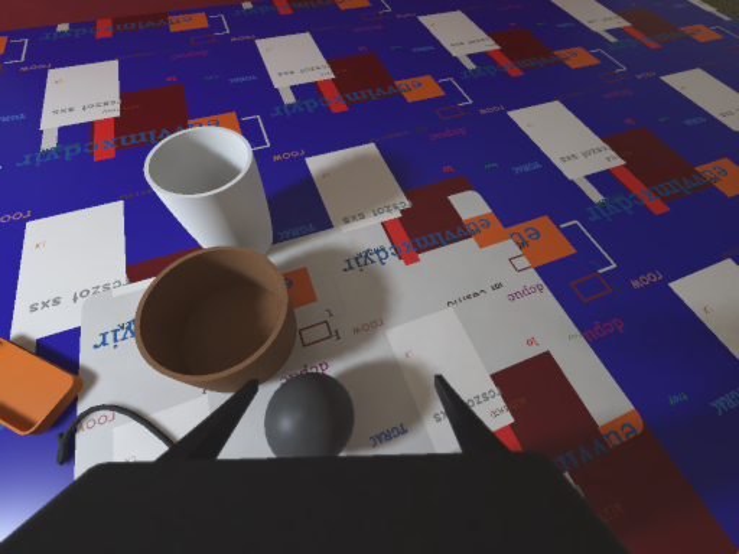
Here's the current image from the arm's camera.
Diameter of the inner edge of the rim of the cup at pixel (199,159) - 3 in
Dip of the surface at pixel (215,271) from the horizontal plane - 88°
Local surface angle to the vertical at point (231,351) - 90°
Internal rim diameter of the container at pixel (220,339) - 5 in
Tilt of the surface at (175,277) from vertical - 2°
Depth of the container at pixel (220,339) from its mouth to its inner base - 3 in
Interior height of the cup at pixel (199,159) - 5 in
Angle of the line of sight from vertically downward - 29°
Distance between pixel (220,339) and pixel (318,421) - 6 in
